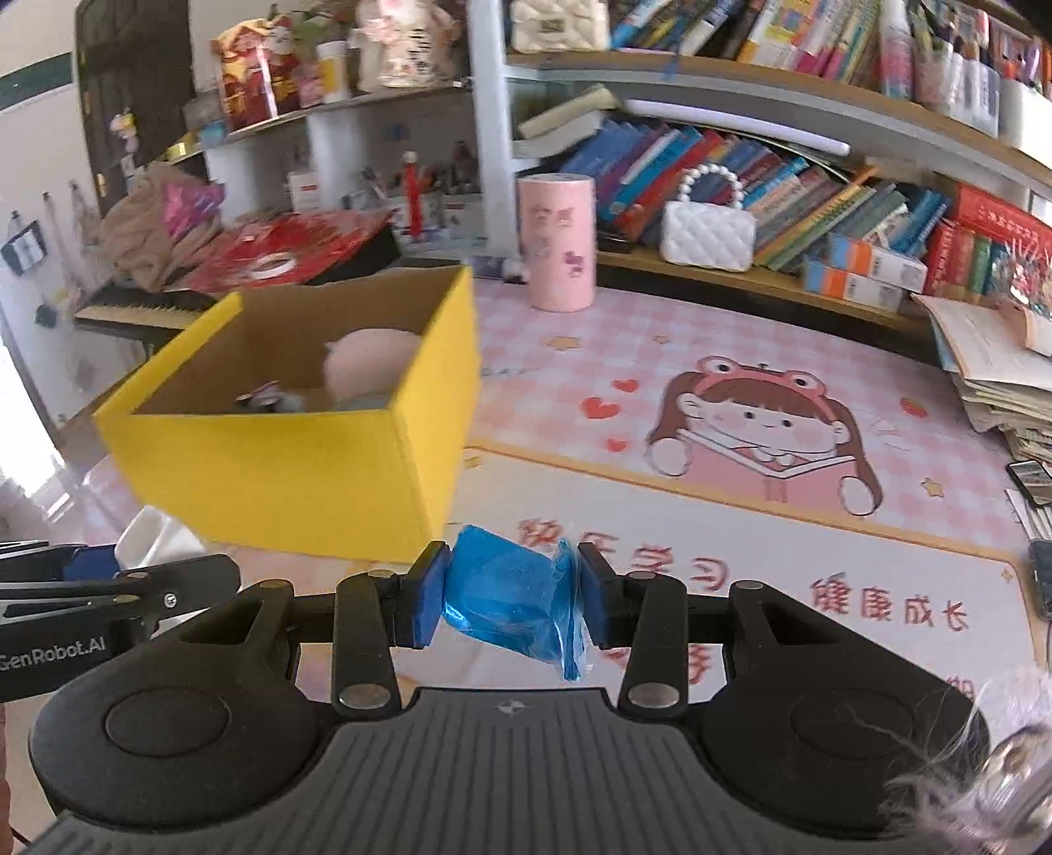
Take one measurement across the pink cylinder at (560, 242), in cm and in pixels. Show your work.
Actual size ~ 9.1 cm
Opposite edges: (519, 243), (596, 242)
Size in pixels = sqrt((596 - 519)**2 + (243 - 242)**2) = 77 px
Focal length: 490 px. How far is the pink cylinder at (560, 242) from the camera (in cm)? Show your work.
Distance from the camera = focal length * actual size / size in pixels = 490 * 9.1 / 77 = 57.9 cm
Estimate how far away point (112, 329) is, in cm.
79.8
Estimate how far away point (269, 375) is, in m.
0.469
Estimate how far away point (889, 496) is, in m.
0.309
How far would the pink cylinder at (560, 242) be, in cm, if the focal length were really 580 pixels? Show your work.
Distance from the camera = focal length * actual size / size in pixels = 580 * 9.1 / 77 = 68.5 cm
